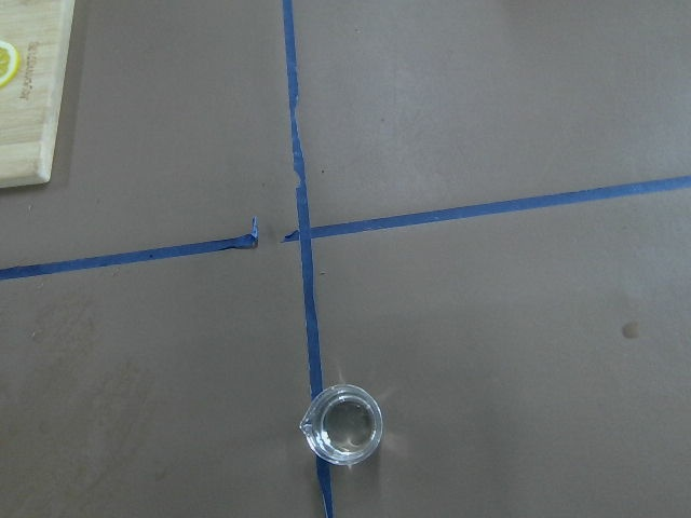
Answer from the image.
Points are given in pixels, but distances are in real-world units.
Measured point to point, the spot at pixel [532, 310] and the spot at pixel [139, 54] are 45.1cm apart.
Ranking the spot at pixel [584, 353] and the spot at pixel [432, 130] by depth, the farther comes out as the spot at pixel [432, 130].
In camera coordinates, the spot at pixel [622, 386] has a depth of 37.1cm.
